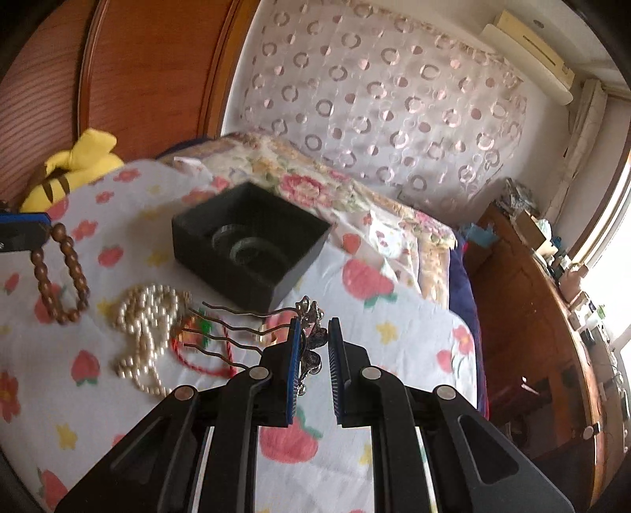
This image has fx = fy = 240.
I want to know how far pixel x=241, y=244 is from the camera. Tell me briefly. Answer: It's about 26.6 cm away.
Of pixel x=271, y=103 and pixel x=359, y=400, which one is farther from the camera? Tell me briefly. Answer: It would be pixel x=271, y=103.
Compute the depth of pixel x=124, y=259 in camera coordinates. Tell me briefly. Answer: Its depth is about 21.3 cm.
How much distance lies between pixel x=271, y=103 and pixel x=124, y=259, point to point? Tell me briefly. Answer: ~205.9 cm
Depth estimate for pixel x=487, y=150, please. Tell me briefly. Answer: Depth: 139.8 cm.
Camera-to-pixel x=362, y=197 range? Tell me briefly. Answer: 116.7 cm.
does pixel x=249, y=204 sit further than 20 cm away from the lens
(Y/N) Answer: Y
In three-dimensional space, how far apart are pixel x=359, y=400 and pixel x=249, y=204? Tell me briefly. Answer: Just about 28.3 cm.
